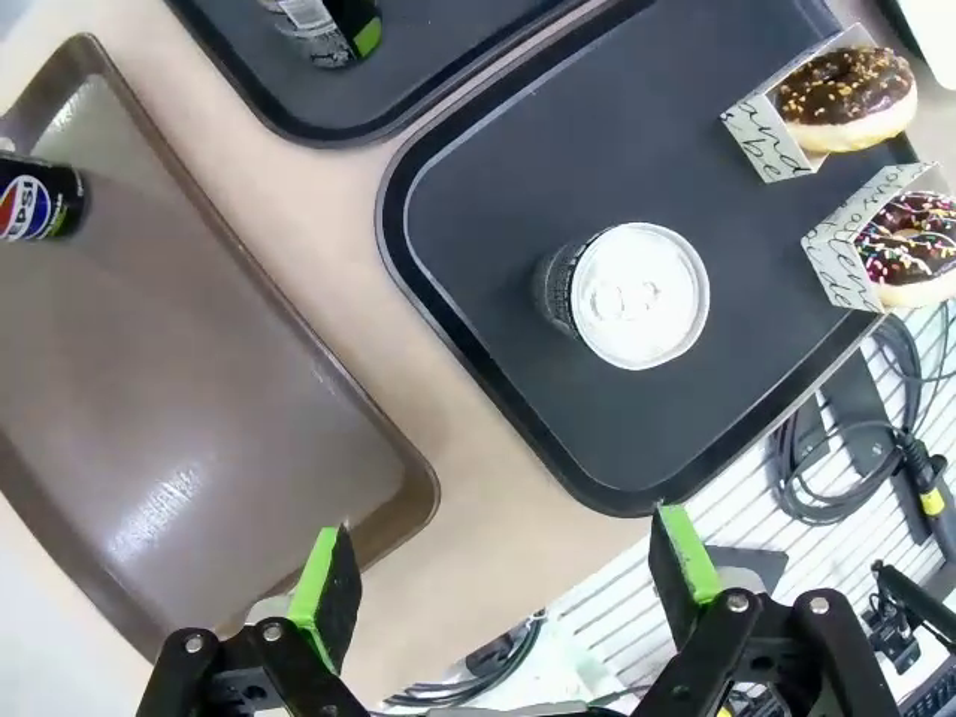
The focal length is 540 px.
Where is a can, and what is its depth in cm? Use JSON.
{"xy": [629, 290], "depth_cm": 18.7}
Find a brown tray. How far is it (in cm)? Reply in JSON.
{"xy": [187, 433], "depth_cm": 30.2}
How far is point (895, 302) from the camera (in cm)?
24.8
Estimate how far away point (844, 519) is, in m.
0.537
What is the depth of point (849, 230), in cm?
26.5
